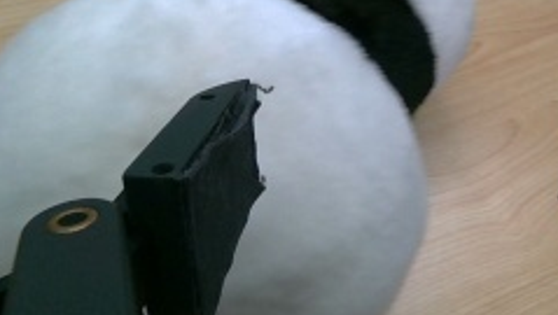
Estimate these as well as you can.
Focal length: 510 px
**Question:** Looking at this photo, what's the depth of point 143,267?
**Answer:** Roughly 75 mm from the viewpoint.

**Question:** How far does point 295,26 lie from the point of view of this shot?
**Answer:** Depth: 147 mm.

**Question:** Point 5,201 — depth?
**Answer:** Roughly 140 mm.

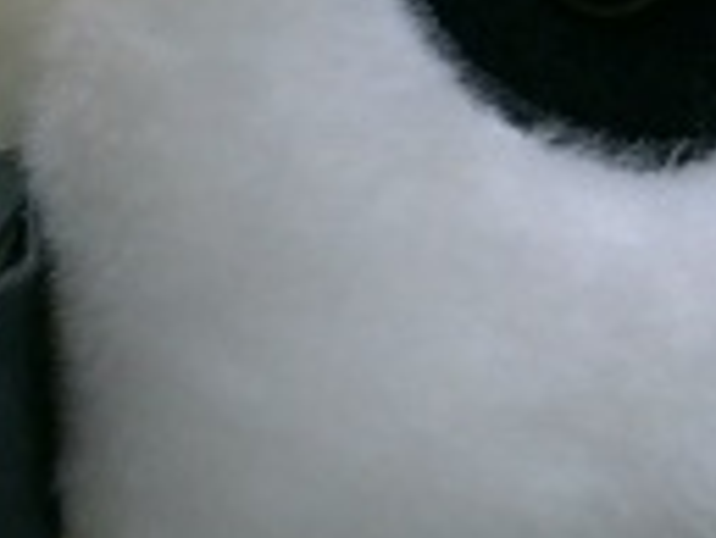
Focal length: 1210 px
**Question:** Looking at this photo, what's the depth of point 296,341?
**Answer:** Roughly 72 mm from the viewpoint.

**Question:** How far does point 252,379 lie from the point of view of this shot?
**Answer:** Depth: 73 mm.

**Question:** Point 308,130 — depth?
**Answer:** Roughly 71 mm.

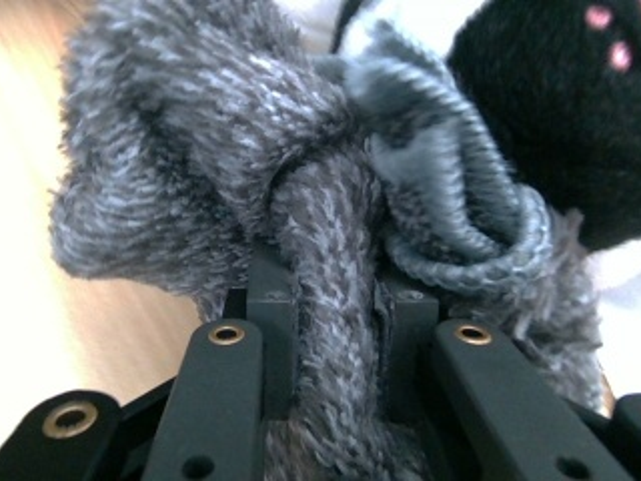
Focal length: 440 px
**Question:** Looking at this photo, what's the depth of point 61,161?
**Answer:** Roughly 186 mm from the viewpoint.

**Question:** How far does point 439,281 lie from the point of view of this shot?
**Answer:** Depth: 81 mm.

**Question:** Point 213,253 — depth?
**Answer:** Roughly 96 mm.

